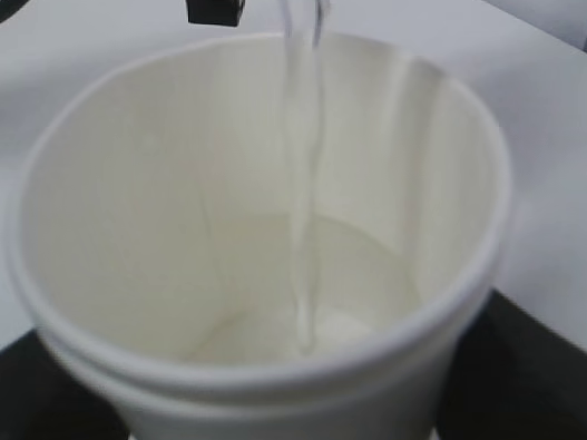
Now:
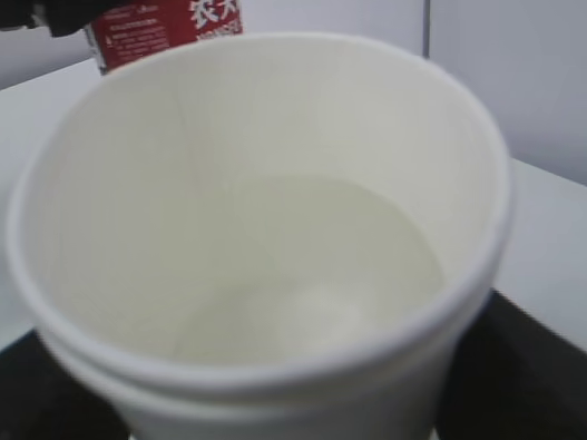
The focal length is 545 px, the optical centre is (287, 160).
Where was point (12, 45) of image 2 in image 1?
out of view
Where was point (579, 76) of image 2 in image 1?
out of view
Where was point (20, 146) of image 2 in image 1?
[138, 9]
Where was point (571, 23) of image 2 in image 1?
out of view
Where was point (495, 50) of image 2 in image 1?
out of view
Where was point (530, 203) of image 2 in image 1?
out of view
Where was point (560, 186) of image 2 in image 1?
out of view
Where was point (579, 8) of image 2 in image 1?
out of view
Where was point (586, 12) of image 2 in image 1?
out of view
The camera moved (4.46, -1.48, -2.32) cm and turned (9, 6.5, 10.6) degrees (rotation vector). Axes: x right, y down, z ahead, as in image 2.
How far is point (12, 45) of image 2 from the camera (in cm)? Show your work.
In image 1: out of view, so can't triangulate
Estimated depth ~ 70.5 cm
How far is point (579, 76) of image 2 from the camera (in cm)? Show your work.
In image 1: out of view, so can't triangulate
Estimated depth ~ 34.8 cm
